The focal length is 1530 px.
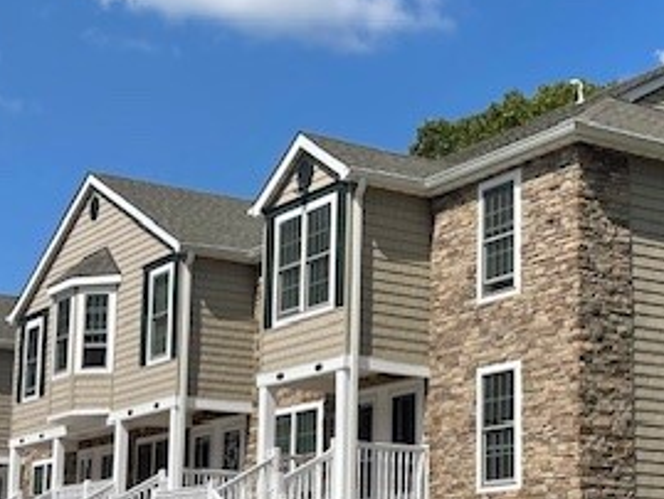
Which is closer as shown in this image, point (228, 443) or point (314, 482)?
point (314, 482)

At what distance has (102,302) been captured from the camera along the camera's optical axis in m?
32.7

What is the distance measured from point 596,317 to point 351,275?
438 centimetres

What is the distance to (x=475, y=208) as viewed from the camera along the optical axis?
78.2 feet

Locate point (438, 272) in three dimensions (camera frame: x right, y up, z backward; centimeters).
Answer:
(171, -38, -2465)

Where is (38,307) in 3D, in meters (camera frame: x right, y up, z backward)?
(-6.74, -1.36, -36.24)

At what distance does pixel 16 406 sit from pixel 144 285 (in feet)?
24.3

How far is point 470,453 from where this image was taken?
75.1 feet

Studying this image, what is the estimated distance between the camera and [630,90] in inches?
965

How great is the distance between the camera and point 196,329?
29380mm

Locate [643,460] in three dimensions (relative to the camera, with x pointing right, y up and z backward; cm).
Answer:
(436, -296, -2118)

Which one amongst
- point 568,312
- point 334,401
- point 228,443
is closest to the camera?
point 568,312

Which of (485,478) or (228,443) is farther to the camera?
(228,443)

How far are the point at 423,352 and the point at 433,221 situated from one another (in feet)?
7.22

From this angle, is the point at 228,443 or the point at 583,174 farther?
the point at 228,443

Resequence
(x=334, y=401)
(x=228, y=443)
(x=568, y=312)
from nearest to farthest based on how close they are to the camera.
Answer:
(x=568, y=312) → (x=334, y=401) → (x=228, y=443)

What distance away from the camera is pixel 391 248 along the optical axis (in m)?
24.6

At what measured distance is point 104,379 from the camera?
3199cm

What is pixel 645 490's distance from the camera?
21.1 m

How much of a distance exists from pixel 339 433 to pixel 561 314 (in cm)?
415

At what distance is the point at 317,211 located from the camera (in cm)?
2527

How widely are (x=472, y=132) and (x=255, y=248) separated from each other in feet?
72.7

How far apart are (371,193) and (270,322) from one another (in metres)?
3.28
